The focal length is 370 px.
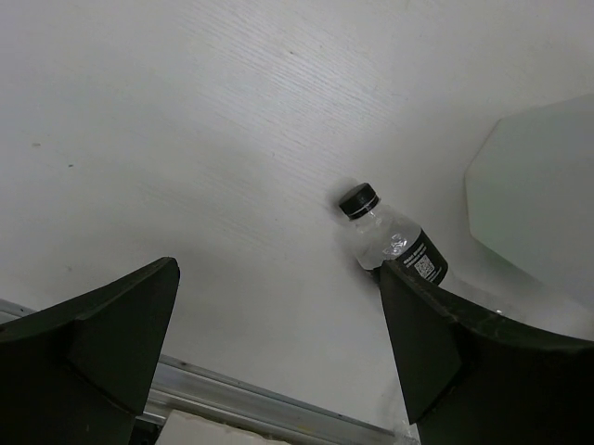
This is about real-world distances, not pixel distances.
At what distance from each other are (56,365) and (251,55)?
27.8 cm

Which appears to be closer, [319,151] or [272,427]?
[319,151]

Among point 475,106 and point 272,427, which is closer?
point 475,106

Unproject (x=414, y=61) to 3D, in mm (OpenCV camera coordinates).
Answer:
(110, -145, 319)

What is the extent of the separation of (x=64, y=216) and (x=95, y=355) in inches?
10.00

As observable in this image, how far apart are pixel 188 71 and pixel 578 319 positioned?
1.609ft

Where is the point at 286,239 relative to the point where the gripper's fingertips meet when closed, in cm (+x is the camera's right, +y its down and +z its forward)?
(0.2, -0.4, 18.6)

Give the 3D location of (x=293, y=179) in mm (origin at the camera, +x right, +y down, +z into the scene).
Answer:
(3, -41, 324)

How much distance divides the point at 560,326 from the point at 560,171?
0.26 metres

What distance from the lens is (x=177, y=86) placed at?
0.957 ft

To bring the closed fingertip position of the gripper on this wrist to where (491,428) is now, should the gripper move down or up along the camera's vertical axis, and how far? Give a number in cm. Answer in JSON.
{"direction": "down", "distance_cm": 2.3}

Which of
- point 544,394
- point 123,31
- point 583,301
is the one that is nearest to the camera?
point 544,394

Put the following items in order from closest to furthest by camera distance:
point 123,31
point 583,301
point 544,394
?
point 544,394 → point 583,301 → point 123,31

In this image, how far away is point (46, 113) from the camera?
0.28m

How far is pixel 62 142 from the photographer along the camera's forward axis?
286mm

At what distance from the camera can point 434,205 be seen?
1.158 ft

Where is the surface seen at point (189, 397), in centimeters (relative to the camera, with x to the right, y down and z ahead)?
(-9.8, 16.8, 35.5)

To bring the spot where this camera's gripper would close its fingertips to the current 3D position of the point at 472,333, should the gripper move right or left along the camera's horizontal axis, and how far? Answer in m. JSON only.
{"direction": "right", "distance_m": 0.043}

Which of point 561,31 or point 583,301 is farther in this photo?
point 561,31

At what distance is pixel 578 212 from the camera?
22.7cm

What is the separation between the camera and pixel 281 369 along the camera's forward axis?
0.36m

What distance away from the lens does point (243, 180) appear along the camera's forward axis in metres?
0.32

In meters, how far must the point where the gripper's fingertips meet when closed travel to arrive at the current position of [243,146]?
0.18

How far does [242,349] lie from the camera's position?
35.3cm

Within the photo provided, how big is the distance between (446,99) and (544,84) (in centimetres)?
10.2

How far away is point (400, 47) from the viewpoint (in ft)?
1.03
